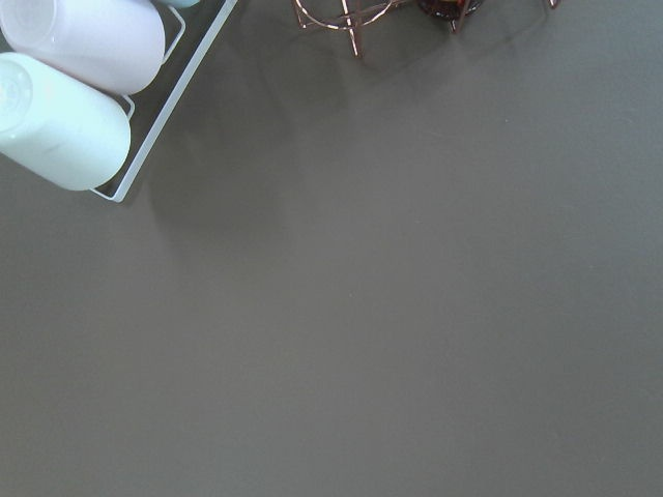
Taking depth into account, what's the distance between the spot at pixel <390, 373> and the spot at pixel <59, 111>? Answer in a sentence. Measured point to point, the spot at pixel <390, 373> and the spot at pixel <59, 111> are 310 mm apart.
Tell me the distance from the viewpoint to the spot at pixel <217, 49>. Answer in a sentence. The camera is separated from the spot at pixel <217, 49> by 431 mm.
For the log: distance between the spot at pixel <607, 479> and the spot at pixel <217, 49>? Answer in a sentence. From the spot at pixel <607, 479> to the spot at pixel <217, 49> it is 494 mm.
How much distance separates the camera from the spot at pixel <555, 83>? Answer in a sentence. In this image, the depth of the spot at pixel <555, 83> is roughly 411 mm.
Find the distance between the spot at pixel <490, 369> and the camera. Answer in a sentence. In camera coordinates, the spot at pixel <490, 369> has a depth of 402 mm.
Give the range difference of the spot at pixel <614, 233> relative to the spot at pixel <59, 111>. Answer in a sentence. Behind the spot at pixel <59, 111>, at a greater camera distance, sits the spot at pixel <614, 233>, by 99 mm.
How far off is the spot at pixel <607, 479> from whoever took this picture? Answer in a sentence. The scene depth at the spot at pixel <607, 479> is 391 mm.
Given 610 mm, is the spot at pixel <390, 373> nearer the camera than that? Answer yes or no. yes
